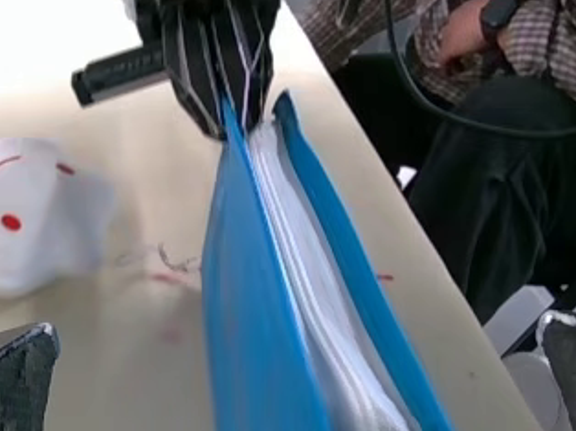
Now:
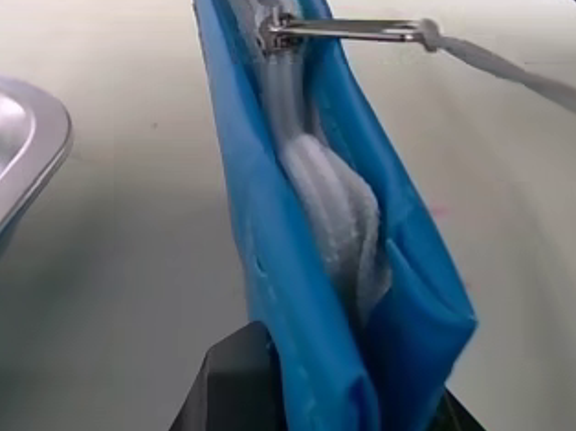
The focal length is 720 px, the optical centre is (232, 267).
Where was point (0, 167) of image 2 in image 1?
out of view
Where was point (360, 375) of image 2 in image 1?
on the gripper
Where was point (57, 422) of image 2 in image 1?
out of view
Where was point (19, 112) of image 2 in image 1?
out of view
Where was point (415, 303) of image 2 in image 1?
on the gripper
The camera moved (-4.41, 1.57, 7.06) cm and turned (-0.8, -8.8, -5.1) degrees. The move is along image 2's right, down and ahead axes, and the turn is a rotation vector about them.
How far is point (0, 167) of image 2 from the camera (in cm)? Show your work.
In image 1: out of view, so can't triangulate
Estimated depth ≈ 22.9 cm
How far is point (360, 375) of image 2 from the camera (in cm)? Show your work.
In image 1: it moves with the camera, so can't triangulate
Estimated depth ≈ 6.0 cm
